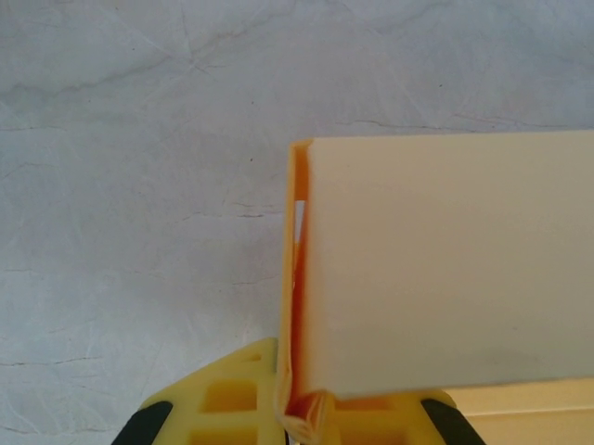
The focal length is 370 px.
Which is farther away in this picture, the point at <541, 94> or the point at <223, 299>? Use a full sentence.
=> Between the point at <541, 94> and the point at <223, 299>, the greater distance from the camera belongs to the point at <541, 94>.
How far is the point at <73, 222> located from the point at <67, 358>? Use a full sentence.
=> The estimated distance from the point at <67, 358> to the point at <73, 222> is 5.1 cm.
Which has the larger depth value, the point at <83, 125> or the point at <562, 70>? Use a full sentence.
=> Measured from the camera, the farther of the point at <83, 125> and the point at <562, 70> is the point at <562, 70>.
